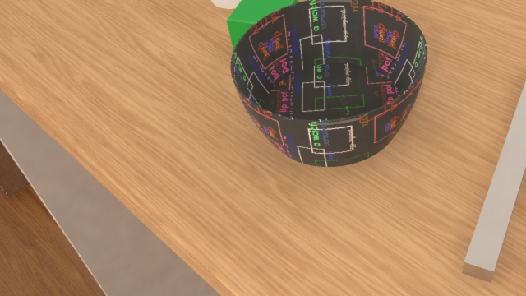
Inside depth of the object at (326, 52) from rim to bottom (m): 0.051 metres
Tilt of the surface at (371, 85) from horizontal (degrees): 0°
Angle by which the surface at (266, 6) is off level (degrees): 0°
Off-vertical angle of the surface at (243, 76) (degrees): 12°
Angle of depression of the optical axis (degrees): 46°
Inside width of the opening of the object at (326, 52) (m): 0.126 metres
